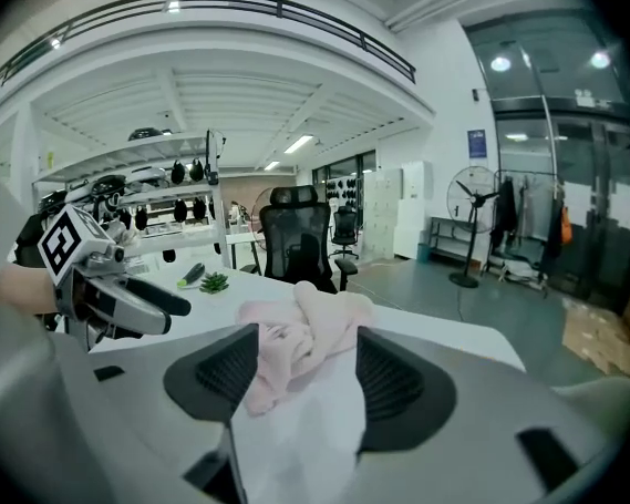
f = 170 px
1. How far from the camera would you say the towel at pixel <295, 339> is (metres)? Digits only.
0.188
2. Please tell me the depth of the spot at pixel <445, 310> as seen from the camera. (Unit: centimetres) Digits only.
135.1
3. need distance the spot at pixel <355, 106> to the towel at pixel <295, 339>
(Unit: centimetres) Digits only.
334.1
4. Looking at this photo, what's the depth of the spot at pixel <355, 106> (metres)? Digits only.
2.233
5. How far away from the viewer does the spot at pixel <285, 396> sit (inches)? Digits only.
7.2
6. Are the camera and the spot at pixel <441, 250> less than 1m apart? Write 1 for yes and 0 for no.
0
